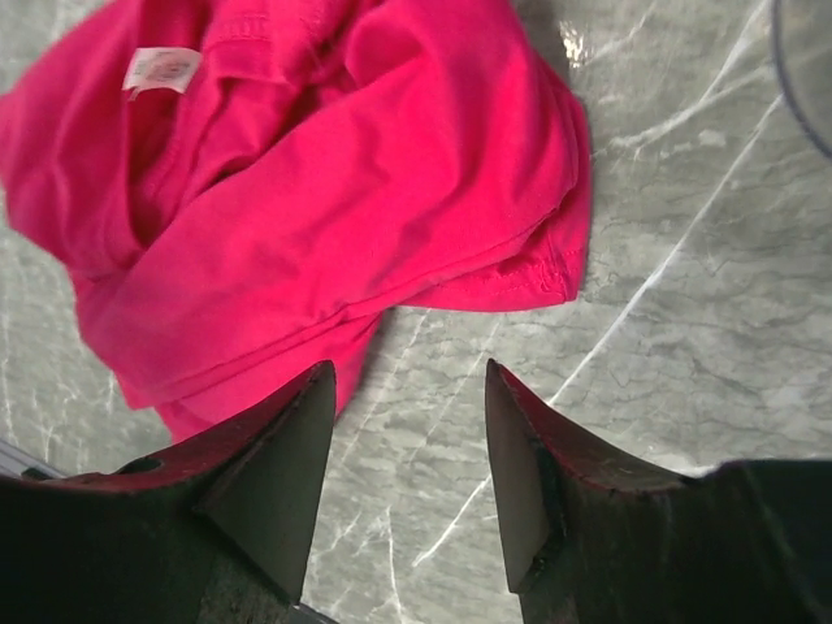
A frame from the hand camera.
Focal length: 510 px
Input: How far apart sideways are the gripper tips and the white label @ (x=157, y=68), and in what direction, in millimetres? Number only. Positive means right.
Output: -121
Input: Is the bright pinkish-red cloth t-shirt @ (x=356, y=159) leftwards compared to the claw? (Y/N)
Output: Y
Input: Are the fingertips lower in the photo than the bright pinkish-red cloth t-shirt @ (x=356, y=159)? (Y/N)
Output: Y
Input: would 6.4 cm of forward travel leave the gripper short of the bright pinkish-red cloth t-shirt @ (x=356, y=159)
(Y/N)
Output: Y
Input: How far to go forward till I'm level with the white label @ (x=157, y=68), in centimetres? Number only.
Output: 15.4
